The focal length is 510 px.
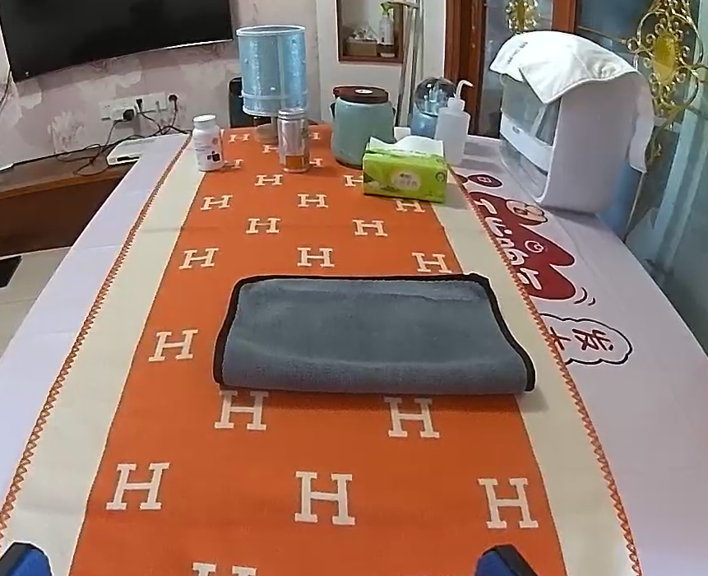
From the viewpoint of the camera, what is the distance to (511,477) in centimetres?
38.7

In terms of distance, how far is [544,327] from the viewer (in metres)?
0.561

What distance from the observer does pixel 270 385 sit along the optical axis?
0.439 metres

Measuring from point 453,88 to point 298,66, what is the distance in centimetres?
30.5

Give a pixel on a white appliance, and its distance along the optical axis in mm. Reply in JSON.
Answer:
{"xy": [569, 132], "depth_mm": 748}

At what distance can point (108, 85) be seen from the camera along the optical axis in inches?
84.01

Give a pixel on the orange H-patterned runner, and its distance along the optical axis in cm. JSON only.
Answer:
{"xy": [310, 499], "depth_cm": 35.7}

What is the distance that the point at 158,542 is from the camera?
0.312 metres

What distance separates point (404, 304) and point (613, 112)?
1.718 feet

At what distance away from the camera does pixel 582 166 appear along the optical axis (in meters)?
0.785

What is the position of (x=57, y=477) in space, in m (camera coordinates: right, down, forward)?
(-0.246, 0.151, 0.348)

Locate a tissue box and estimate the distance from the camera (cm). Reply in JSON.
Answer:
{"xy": [404, 175], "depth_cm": 79.2}

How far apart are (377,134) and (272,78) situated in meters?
0.245

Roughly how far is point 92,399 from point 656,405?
0.586 m

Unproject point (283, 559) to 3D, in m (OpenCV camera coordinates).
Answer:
(-0.045, 0.187, 0.312)

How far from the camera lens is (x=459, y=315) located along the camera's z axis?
542mm

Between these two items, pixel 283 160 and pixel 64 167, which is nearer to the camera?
pixel 283 160

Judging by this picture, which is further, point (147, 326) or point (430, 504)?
point (147, 326)

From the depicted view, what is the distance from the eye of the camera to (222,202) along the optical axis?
2.581 feet

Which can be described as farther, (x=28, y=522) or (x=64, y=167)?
(x=64, y=167)
